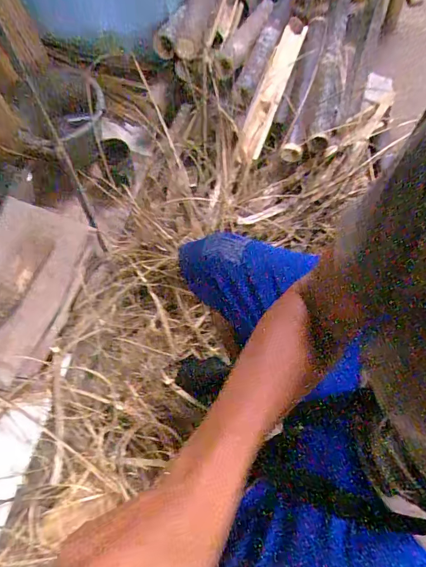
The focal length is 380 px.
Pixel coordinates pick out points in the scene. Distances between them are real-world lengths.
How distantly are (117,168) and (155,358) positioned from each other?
0.519m

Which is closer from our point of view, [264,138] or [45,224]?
[45,224]

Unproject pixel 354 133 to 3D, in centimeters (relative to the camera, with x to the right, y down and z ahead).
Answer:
(38.5, -40.6, 103.6)

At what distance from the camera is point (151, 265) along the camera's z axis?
37.47 inches

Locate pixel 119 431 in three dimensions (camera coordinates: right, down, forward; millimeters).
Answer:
(-219, 347, 875)

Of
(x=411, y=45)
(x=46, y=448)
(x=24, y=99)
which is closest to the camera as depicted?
(x=46, y=448)

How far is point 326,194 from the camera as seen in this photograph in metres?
1.018

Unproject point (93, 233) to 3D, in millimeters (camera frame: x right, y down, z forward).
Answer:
(-296, -123, 950)

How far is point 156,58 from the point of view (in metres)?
1.096

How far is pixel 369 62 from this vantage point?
1.128 m

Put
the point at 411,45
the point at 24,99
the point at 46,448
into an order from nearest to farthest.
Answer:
the point at 46,448 < the point at 24,99 < the point at 411,45

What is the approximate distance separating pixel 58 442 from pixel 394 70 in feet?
4.383

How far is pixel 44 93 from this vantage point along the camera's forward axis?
3.381 ft

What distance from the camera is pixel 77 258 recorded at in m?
0.904

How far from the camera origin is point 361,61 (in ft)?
3.598

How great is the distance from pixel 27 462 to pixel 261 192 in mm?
873

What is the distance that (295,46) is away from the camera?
3.595 feet

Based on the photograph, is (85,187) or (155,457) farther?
(85,187)

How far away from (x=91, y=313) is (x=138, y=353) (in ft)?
0.519

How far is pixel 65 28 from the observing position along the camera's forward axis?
836mm

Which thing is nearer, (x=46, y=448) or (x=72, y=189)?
(x=46, y=448)

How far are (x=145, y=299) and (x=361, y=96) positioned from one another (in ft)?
2.778

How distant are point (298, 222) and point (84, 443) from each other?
2.480 ft
